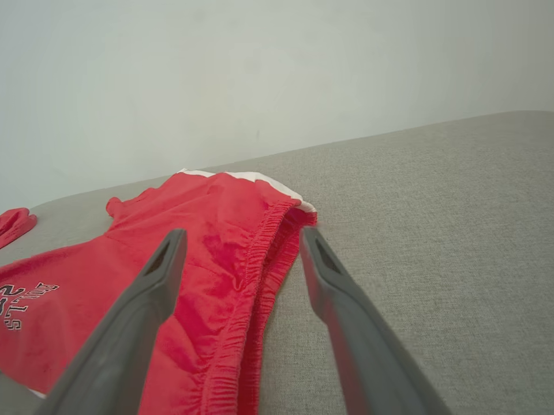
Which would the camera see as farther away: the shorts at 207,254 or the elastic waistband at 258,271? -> the shorts
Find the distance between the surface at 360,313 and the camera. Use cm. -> 7.3 centimetres
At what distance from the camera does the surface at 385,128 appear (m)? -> 0.628 metres
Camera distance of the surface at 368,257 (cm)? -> 23.4 centimetres
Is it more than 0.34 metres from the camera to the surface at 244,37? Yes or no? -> yes
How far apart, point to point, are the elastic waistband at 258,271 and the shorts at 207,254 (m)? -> 0.068 metres
